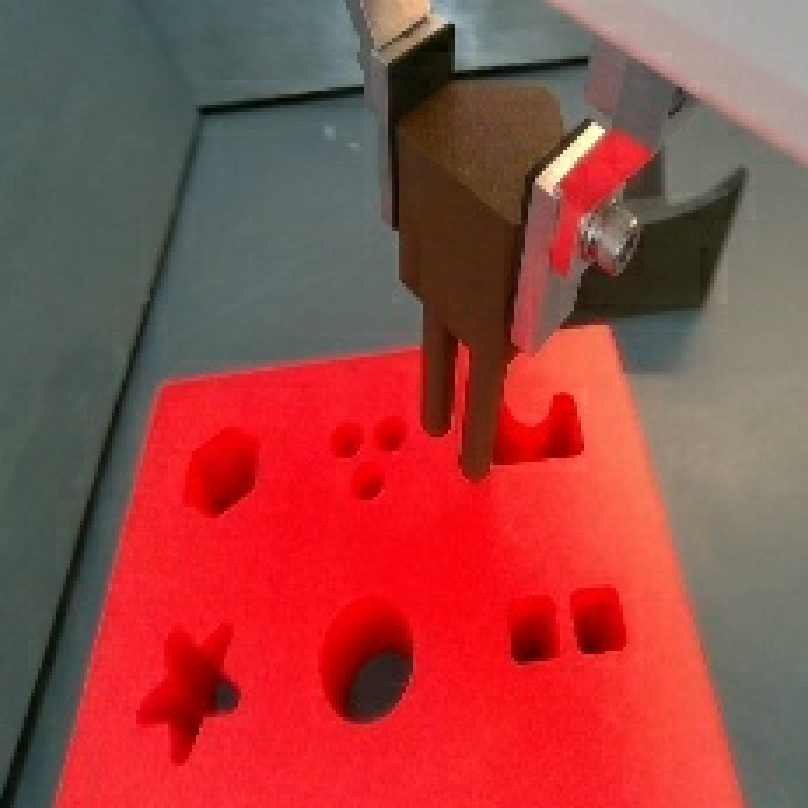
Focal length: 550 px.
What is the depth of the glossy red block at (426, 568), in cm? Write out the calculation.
True size: about 22.6 cm
Edges: (117, 568), (676, 568)
Size in pixels = 676 - 117 = 559 px
Depth = focal length * true size / size in pixels = 550 * 22.6 / 559 = 22.2 cm
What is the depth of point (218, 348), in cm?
34.9
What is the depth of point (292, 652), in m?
0.205
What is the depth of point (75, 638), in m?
0.262
